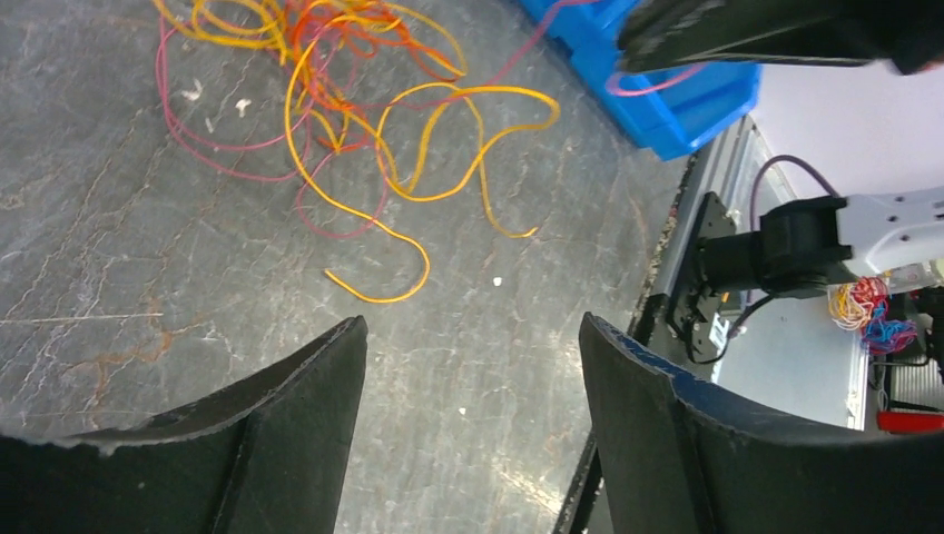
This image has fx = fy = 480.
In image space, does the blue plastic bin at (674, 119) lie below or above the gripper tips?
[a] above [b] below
[a] above
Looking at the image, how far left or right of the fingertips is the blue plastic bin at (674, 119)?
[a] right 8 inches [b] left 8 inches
[a] right 8 inches
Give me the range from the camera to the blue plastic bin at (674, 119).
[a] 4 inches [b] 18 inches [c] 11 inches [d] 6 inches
[b] 18 inches
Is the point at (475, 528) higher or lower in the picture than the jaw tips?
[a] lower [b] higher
[a] lower
